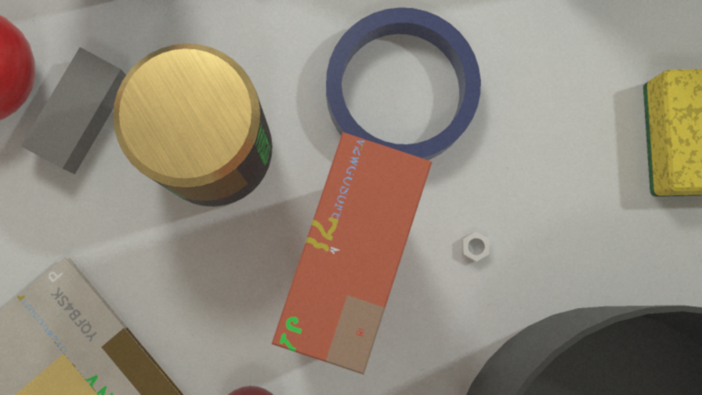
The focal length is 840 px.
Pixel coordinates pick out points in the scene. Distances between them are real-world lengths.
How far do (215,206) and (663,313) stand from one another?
0.27 meters

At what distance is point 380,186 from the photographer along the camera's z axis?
0.35 m

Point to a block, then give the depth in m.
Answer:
[75, 111], 0.506 m

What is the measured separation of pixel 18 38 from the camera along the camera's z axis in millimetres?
492

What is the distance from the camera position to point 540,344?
1.460ft

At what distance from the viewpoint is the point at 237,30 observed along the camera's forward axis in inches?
21.27

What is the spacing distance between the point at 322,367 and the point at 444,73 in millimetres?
201

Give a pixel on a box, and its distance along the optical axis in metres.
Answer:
(352,253), 0.345 metres

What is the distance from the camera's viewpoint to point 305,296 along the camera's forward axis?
0.34 m

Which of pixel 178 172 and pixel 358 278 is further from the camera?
pixel 178 172

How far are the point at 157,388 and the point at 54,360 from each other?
0.06 meters

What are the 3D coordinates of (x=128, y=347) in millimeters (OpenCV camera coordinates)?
(-134, 90, 508)

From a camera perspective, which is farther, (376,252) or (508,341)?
(508,341)

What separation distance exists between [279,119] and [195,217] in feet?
0.27

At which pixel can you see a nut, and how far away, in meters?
(484, 244), 0.522 meters

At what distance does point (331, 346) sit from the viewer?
341mm

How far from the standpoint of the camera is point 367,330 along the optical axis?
342 millimetres

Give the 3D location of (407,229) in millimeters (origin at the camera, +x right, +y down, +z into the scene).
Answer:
(23, 13, 347)

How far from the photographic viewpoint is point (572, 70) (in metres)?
0.54

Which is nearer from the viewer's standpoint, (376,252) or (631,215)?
(376,252)
